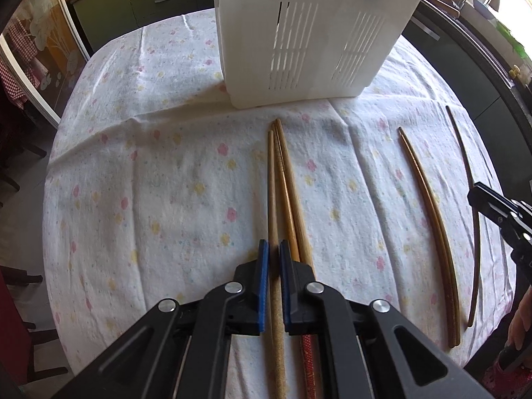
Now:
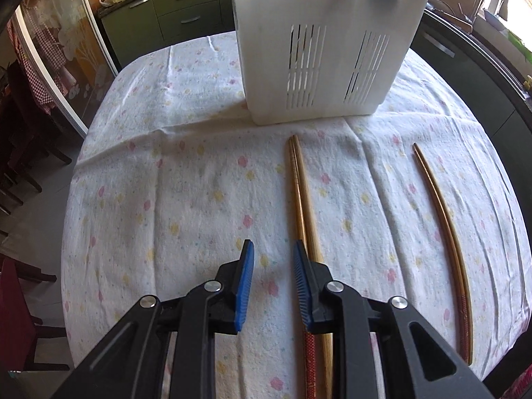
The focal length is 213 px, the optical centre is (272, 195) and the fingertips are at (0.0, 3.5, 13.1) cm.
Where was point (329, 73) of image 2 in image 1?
[316, 54]
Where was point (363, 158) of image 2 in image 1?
[349, 143]
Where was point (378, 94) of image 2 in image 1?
[365, 76]
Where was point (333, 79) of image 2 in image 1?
[320, 60]
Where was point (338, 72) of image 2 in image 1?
[326, 53]
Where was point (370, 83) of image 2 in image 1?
[358, 65]
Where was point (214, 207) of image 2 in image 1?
[195, 201]
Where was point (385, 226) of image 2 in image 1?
[373, 213]
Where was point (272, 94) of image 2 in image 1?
[253, 75]
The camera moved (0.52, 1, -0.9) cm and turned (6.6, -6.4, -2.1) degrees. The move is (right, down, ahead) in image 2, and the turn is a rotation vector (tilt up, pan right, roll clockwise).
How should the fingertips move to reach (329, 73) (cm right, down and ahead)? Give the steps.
Match in image 1: (316, 54)
Lens distortion: large, but it has little effect on this depth
Without the rotation = (316, 54) rotated by (-6.6, 6.4, 2.1) degrees = (342, 85)
Disparity in x = 342 - 329 = 13 px
Pixels from centre = 342 - 272 = 70 px
Depth = (focal length · move right - pixels from centre · move ahead) / disparity = (213 · 0.52 - 70 · (-0.9)) / 13 = (110.76 - (-63)) / 13 = 173.76 / 13 = 13.4 cm
Right of the camera ≈ 4.2 cm
Down from the camera ≈ -8.9 cm
From the fingertips = (right, down, depth) - fingertips = (4.2, -8.9, 13.4) - (0.0, 3.5, 13.1) = (4.2, -12.4, 0.3) cm
Is that point where the fingertips would close? no
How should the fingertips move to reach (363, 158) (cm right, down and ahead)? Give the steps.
Match in image 1: (349, 143)
Lens distortion: too large to triangulate
Depth by eye ≈ 17.0 cm
Right of the camera ≈ 7.8 cm
Down from the camera ≈ -3.2 cm
From the fingertips = (right, down, depth) - fingertips = (7.8, -3.2, 17.0) - (0.0, 3.5, 13.1) = (7.8, -6.7, 3.9) cm
Is that point where the fingertips would close? no
